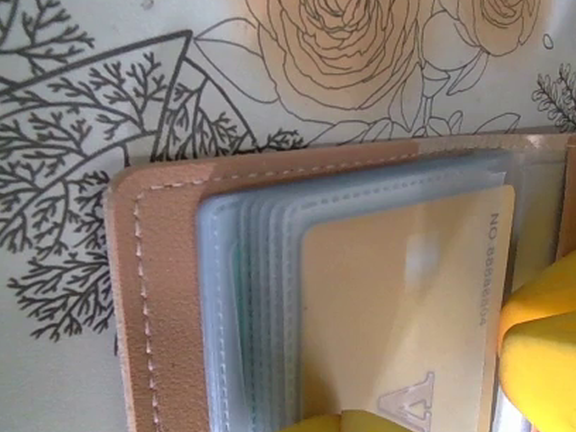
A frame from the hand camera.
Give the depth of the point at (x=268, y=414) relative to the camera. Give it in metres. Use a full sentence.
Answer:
Measured from the camera, the point at (x=268, y=414) is 0.090m away.
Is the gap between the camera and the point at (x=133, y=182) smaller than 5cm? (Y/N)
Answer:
N
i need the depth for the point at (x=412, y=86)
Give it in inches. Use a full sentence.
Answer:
The z-distance from the camera to the point at (x=412, y=86) is 4.1in.
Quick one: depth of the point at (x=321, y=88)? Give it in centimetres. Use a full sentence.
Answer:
Along the camera's viewing axis, the point at (x=321, y=88) is 9.4cm out.
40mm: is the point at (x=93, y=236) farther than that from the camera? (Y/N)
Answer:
Y
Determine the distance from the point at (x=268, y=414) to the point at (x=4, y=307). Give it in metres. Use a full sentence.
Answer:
The segment joining the point at (x=268, y=414) and the point at (x=4, y=307) has a length of 0.042m.
